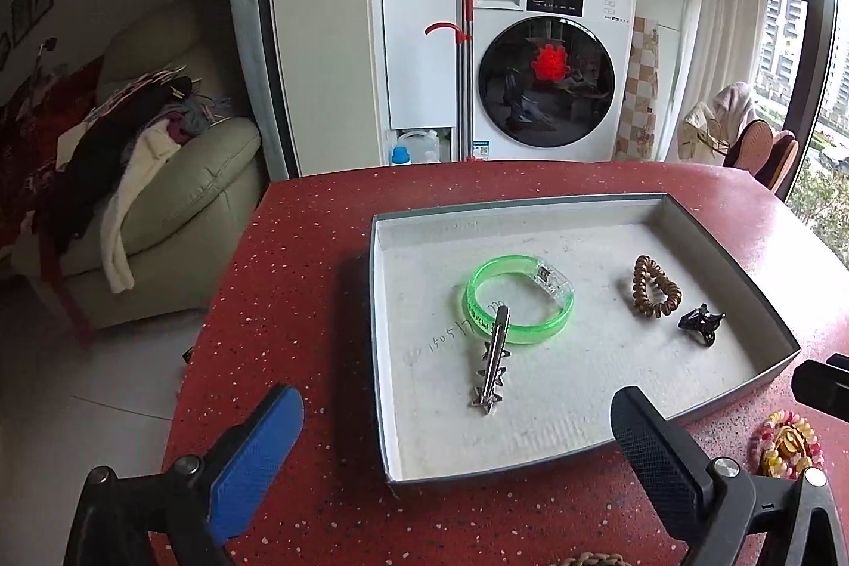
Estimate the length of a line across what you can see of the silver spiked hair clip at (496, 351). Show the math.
True size ≈ 6.5 cm
Endpoints: (485, 413), (505, 305)
Size in pixels = √((505 − 485)² + (413 − 305)²) = 110 px
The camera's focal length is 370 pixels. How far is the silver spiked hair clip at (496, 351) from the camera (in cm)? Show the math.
Distance from the camera = focal length × true size / size in pixels = 370 × 6.5 / 110 = 21.9 cm
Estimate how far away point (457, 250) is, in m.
0.304
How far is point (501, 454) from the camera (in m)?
0.180
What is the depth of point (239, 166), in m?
0.768
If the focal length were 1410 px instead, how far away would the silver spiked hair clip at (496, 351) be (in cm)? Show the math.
Distance from the camera = focal length × true size / size in pixels = 1410 × 6.5 / 110 = 83.3 cm
